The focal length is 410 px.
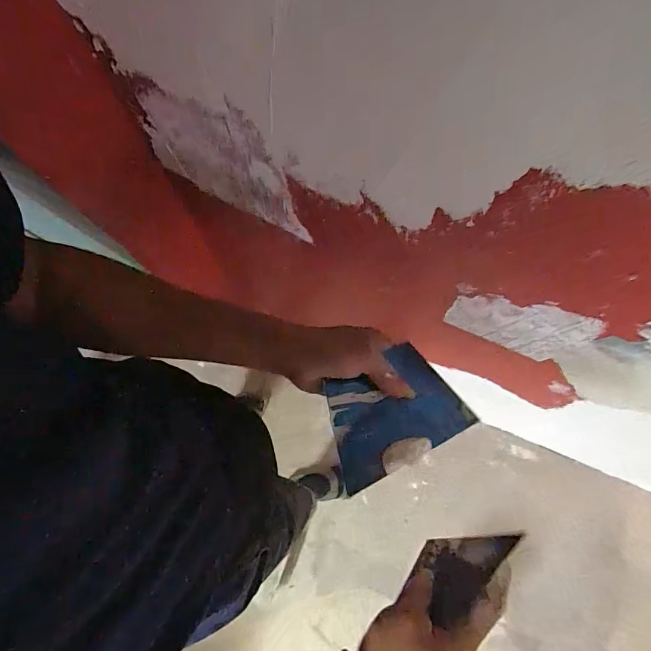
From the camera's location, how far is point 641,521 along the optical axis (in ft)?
4.12

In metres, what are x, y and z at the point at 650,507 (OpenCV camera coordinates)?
(0.995, 0.560, 1.265)

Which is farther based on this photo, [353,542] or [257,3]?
[353,542]

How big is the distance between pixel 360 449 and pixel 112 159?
0.36 metres

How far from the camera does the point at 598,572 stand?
1.24 metres

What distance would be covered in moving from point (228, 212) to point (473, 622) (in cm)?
45.7

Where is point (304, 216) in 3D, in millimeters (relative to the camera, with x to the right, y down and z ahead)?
(-22, -113, 425)

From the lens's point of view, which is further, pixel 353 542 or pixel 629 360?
pixel 353 542

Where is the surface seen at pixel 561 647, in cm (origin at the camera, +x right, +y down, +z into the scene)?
(68.3, 93.1, 118.3)

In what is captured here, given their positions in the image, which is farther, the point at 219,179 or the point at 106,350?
the point at 219,179

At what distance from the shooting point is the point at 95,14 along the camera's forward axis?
32.1cm

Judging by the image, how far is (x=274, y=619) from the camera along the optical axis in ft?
3.71

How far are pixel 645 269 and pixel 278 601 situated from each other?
125.6 cm

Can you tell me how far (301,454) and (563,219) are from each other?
44.73 inches

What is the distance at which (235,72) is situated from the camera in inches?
15.65

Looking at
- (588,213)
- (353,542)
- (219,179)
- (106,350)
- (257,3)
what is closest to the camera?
(588,213)

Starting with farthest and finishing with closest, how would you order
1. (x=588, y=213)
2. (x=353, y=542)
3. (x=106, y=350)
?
(x=353, y=542) > (x=106, y=350) > (x=588, y=213)

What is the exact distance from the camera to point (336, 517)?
126.4 cm

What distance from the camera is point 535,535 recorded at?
1235 millimetres

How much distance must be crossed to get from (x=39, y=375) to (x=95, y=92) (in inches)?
9.61

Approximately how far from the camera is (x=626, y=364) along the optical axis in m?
0.46

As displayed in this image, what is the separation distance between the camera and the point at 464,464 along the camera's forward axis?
1.27 metres

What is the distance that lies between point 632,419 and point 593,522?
0.37 meters
